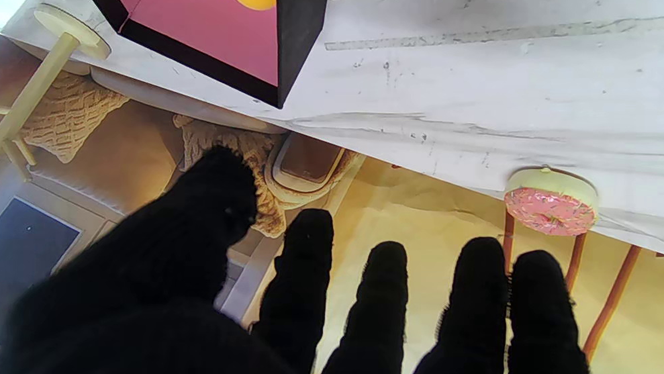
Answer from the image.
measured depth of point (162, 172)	66 centimeters.
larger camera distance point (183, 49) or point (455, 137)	Point (455, 137).
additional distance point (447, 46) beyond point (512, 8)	5 centimeters.
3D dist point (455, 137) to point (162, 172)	52 centimeters.
